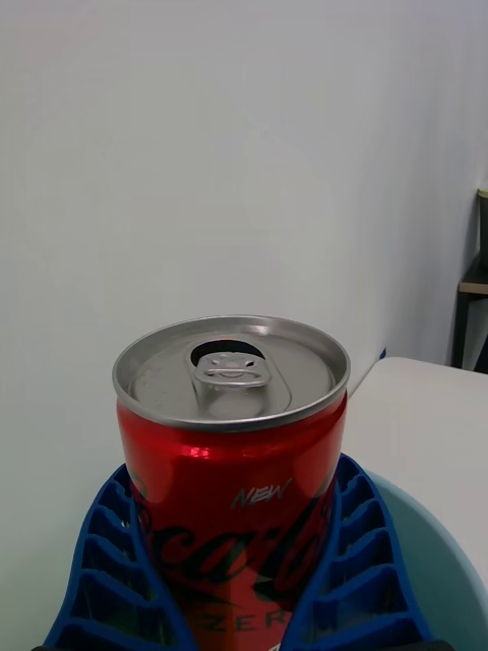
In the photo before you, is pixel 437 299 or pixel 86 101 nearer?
pixel 86 101

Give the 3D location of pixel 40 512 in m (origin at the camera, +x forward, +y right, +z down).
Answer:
(0.246, -0.126, 0.115)

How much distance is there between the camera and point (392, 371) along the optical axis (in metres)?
0.665

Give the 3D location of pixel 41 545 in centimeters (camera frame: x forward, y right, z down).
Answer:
(25.2, -12.8, 13.9)

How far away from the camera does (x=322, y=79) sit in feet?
1.344

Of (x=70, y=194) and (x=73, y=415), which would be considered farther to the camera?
(x=73, y=415)

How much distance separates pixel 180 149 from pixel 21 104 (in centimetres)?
10.8

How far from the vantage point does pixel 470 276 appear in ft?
4.070

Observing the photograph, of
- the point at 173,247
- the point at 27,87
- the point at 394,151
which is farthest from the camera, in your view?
the point at 394,151

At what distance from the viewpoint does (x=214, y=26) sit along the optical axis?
0.284 metres

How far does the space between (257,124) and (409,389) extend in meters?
0.458

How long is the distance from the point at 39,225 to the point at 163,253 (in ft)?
0.291

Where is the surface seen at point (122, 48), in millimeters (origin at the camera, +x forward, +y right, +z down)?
(233, -71, -165)

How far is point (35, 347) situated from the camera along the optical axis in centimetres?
22.5

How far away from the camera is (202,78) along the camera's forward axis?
28.4 centimetres

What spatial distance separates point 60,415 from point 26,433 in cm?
2.1

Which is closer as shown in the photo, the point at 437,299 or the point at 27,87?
the point at 27,87

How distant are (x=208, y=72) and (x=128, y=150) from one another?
0.097 metres

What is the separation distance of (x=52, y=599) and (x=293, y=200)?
1.271 feet

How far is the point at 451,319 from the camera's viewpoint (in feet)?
4.010

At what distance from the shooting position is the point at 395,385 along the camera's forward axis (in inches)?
24.94

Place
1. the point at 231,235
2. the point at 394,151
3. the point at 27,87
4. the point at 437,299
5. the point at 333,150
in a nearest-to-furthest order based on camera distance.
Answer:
the point at 27,87 → the point at 231,235 → the point at 333,150 → the point at 394,151 → the point at 437,299

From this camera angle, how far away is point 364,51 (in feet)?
1.545
